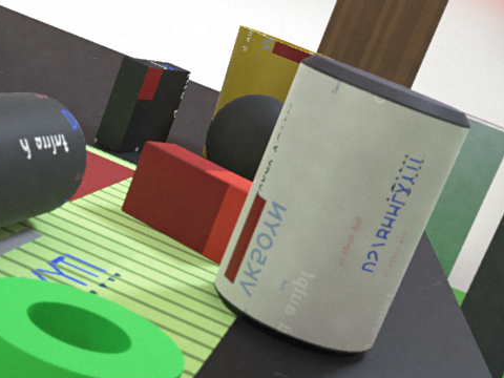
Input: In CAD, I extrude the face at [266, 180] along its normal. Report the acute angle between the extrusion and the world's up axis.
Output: 90 degrees
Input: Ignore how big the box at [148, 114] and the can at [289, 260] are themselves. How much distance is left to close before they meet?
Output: 0.21 m
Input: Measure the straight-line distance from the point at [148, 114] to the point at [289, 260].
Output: 0.30 m
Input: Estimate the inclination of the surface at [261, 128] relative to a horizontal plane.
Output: 63 degrees
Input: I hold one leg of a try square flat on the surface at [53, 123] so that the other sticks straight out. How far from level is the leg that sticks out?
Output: 55 degrees
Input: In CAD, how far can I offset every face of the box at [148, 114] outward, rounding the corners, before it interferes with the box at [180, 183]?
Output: 0.13 m
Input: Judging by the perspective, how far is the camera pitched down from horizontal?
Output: 10 degrees
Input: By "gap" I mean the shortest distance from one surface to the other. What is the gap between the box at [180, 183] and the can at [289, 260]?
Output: 0.02 m
